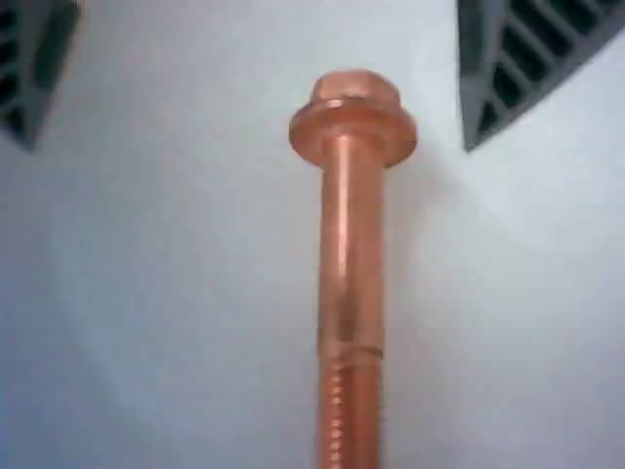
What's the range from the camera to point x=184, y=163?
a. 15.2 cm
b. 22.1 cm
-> a
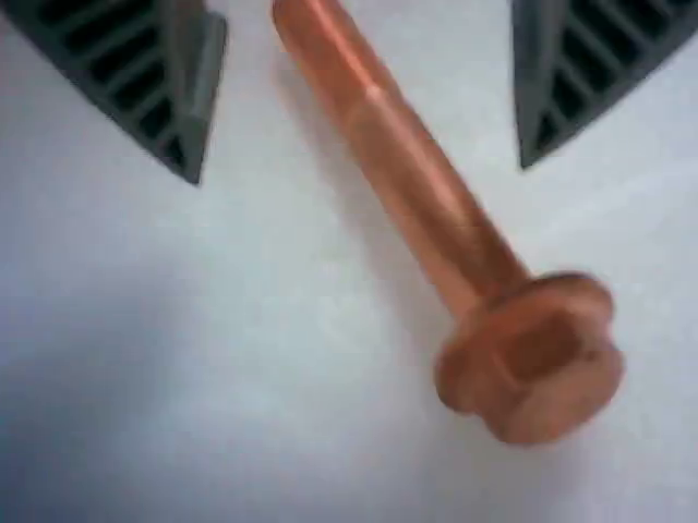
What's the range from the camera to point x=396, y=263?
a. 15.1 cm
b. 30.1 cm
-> a
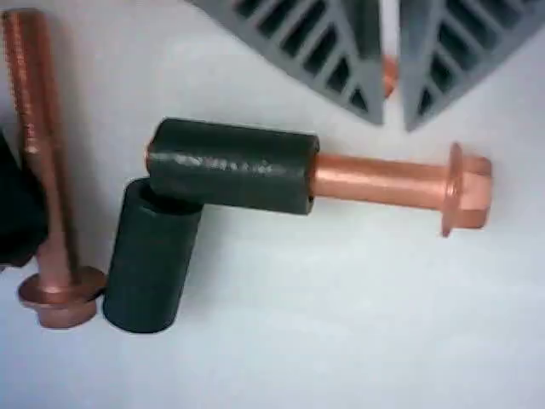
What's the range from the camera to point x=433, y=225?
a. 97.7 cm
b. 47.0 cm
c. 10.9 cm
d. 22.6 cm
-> d
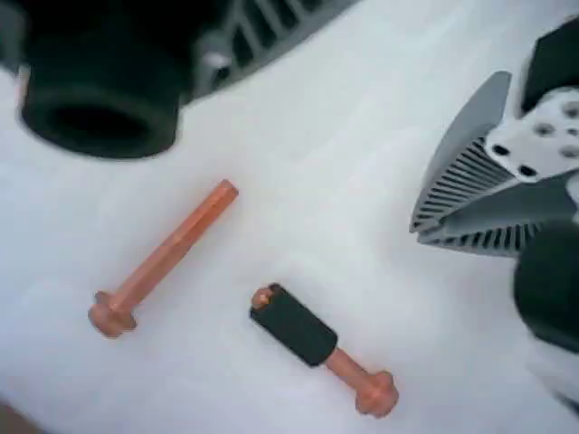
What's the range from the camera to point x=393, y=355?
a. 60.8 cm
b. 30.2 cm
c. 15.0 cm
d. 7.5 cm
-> b
